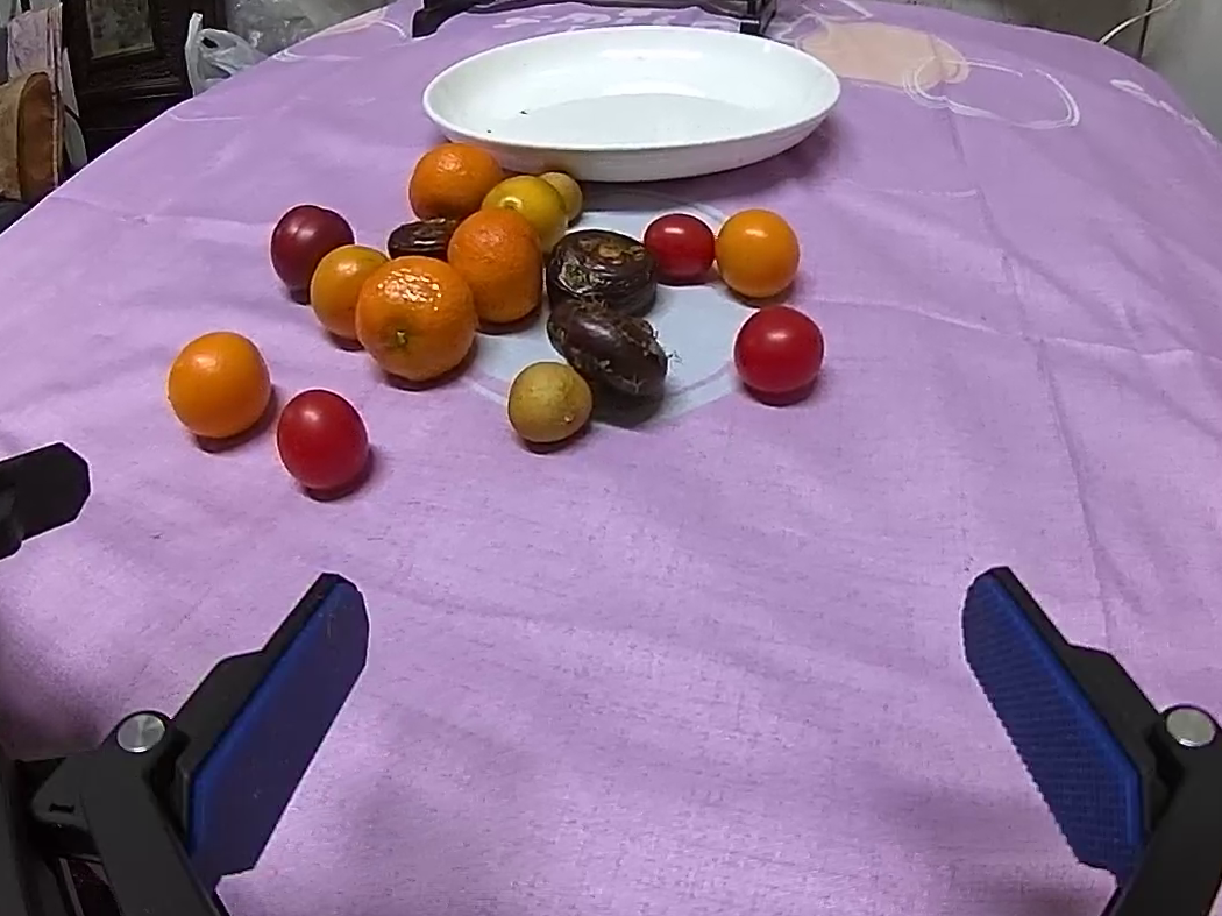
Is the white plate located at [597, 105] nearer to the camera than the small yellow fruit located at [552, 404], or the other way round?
small yellow fruit
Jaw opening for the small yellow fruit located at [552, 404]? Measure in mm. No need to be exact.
25
